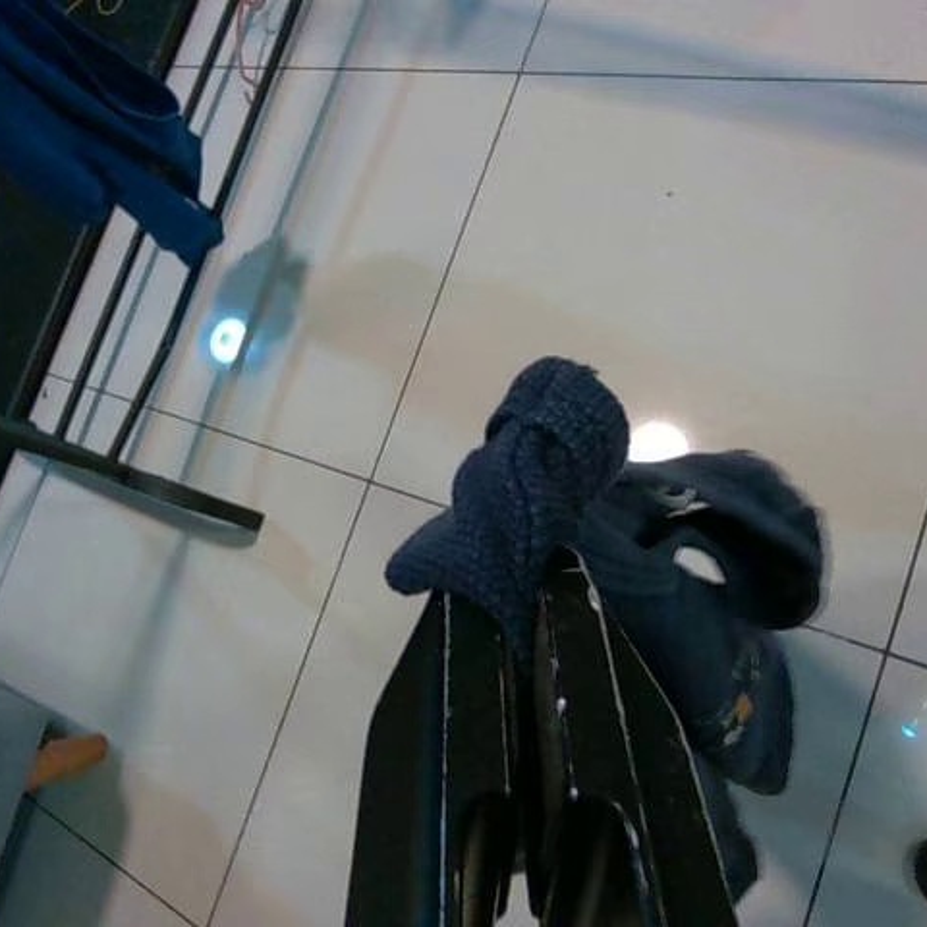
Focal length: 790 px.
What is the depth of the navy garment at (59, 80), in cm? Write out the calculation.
True size ≈ 15.7 cm
Edges: (0, 161), (92, 37)
Size in pixels = √((92 − 0)² + (161 − 37)²) = 154 px
Distance from the camera = focal length × true size ÷ size in pixels = 790 × 15.7 ÷ 154 = 80.5 cm
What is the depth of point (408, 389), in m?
0.98
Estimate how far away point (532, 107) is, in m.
0.99
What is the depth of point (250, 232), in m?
1.15
